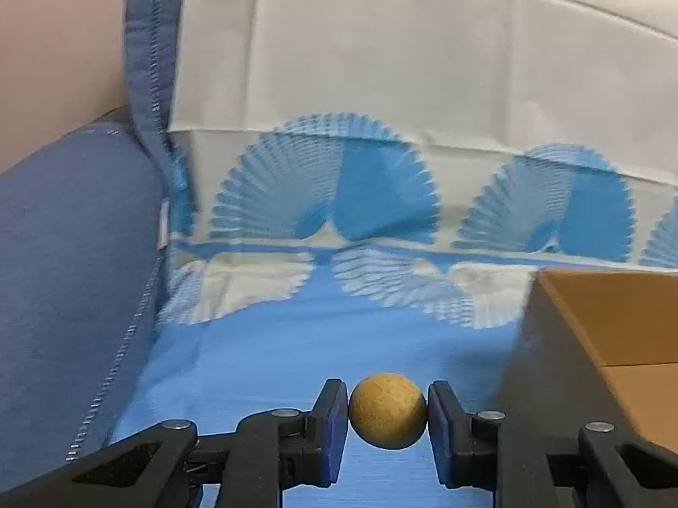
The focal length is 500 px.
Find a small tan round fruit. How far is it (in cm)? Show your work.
Pixel: (387, 405)
Edge pixels: (387, 373), (387, 448)
Span in the image = 448 − 373 = 75 px
Actual span ≈ 2.2 cm
Distance from the camera = focal length × actual span / span in the image = 500 × 2.2 / 75 = 14.7 cm
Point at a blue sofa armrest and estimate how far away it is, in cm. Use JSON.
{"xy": [10, 324], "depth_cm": 24.2}
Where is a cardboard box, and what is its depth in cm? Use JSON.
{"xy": [656, 351], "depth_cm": 44.6}
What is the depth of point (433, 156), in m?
0.591
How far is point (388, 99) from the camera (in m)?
0.564
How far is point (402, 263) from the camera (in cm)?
61.9
